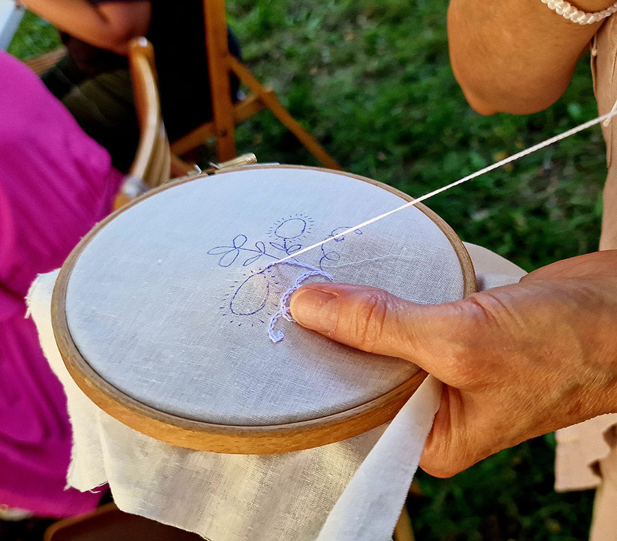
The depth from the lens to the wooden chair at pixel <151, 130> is 0.78 m.
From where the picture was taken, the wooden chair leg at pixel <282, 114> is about 1.41 m away.
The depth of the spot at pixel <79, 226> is 0.86 m.
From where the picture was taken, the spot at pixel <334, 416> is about 0.54 m away.
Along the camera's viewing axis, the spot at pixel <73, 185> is 0.87 m out.
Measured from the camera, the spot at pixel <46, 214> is 0.82 m away.
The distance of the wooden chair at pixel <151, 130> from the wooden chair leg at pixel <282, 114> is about 0.65 m.
